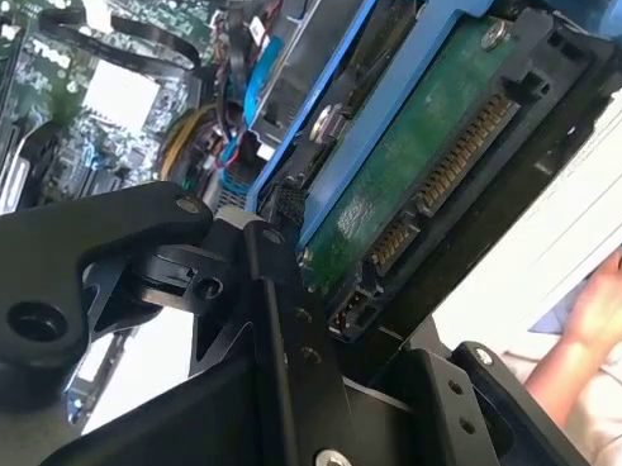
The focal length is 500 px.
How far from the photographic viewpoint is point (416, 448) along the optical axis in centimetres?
8.5

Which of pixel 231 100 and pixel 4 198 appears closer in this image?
pixel 231 100

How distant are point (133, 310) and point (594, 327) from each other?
0.649m

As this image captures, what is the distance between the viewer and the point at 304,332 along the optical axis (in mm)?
86

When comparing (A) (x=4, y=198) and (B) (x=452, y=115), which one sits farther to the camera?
(A) (x=4, y=198)

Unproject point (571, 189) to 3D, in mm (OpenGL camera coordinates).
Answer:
(231, 39, -446)

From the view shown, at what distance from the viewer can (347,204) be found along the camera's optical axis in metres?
0.124

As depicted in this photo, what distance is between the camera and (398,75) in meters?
0.124

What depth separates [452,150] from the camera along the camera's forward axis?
0.096 meters

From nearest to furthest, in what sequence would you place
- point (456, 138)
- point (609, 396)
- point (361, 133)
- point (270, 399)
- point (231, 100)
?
point (270, 399), point (456, 138), point (361, 133), point (231, 100), point (609, 396)

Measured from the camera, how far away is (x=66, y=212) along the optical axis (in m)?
0.087

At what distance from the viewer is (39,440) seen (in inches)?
2.43

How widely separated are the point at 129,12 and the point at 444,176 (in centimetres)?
32.5

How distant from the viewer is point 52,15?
0.239 metres

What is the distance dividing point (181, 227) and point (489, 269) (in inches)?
17.03

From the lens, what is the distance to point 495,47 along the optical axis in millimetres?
94

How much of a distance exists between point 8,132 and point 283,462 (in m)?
0.401

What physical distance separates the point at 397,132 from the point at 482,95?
2.7cm

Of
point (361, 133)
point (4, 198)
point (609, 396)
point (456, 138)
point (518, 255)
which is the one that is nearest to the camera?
point (456, 138)

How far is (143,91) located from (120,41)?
0.121 ft

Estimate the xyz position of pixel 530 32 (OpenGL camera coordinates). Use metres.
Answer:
(0.037, 0.034, -0.087)

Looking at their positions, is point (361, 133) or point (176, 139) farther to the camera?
point (176, 139)

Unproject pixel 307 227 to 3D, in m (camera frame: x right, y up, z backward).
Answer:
(-0.001, 0.001, -0.134)
